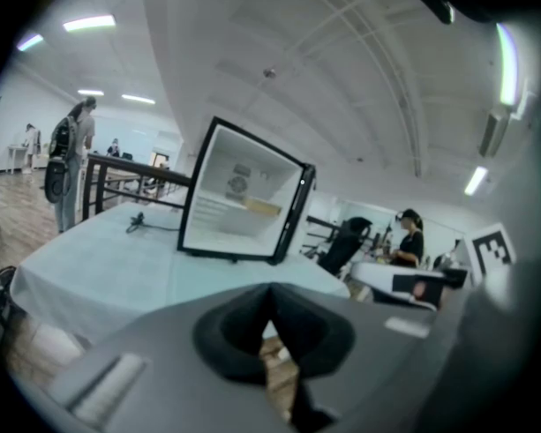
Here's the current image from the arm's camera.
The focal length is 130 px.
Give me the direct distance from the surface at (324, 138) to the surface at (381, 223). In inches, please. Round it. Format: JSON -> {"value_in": 133}
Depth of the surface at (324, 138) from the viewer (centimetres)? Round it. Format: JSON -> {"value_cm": 323}
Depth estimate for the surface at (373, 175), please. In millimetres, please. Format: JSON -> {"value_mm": 3630}
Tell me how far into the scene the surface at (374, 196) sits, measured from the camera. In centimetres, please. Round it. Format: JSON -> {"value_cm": 349}
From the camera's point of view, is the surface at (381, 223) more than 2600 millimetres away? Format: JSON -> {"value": true}
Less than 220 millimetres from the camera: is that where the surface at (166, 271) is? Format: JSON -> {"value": false}
